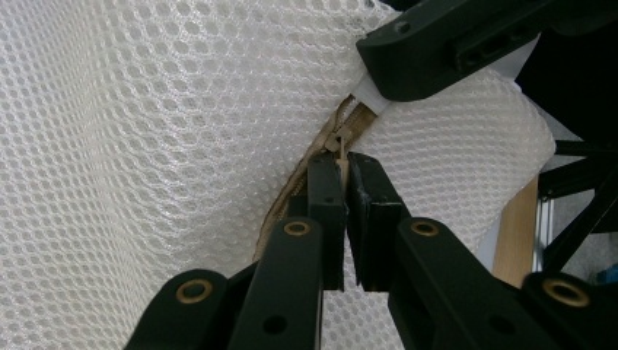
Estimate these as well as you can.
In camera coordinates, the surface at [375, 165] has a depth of four inches.
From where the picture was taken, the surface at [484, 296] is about two inches away.
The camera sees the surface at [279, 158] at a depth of five inches.
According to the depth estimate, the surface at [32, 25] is five inches from the camera.
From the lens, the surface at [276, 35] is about five inches away.
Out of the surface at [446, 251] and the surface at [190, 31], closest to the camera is the surface at [446, 251].
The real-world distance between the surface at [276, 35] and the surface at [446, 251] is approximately four inches.
